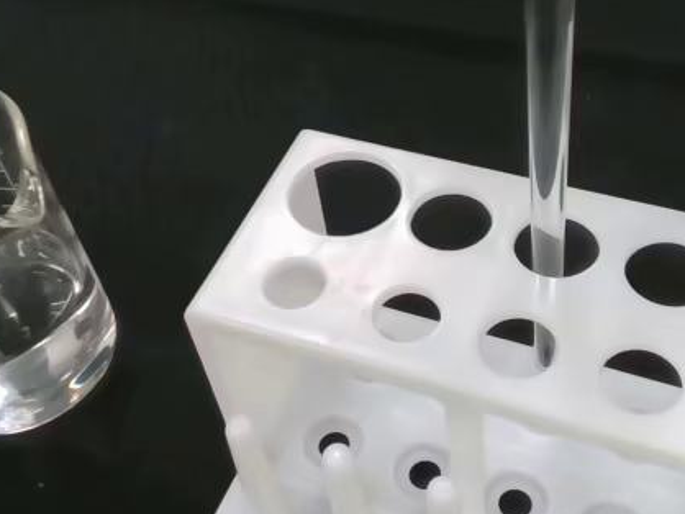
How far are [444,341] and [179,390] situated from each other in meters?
0.137

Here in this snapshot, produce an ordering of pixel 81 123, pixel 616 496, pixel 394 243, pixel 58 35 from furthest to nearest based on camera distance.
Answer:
pixel 58 35 > pixel 81 123 > pixel 616 496 > pixel 394 243

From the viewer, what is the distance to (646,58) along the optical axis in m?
0.427

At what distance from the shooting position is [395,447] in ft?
1.040

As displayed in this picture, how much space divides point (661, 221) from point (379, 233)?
0.240ft

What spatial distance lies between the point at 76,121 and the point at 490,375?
273mm

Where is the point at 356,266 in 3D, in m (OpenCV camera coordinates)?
(0.004, 0.002, 0.256)

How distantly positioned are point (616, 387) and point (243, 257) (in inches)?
5.24

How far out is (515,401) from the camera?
22.5 centimetres

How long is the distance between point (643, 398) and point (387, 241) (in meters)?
0.111

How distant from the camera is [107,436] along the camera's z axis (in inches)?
13.35

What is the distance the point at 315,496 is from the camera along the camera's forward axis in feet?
1.011

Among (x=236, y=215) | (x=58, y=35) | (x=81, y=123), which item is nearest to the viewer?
(x=236, y=215)

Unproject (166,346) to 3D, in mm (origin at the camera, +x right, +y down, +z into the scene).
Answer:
(-62, 31, 359)

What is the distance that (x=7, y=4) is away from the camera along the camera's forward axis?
1.652 feet

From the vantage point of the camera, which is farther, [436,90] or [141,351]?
[436,90]

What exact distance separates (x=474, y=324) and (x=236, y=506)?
0.113 meters

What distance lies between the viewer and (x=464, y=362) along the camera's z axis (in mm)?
233

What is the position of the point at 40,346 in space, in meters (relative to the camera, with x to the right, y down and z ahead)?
(-0.093, 0.027, 0.321)

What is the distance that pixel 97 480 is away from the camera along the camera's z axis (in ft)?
1.079

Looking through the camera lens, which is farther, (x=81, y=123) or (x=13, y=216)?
(x=81, y=123)

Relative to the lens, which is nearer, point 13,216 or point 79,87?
point 13,216

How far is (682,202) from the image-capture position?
0.373 m
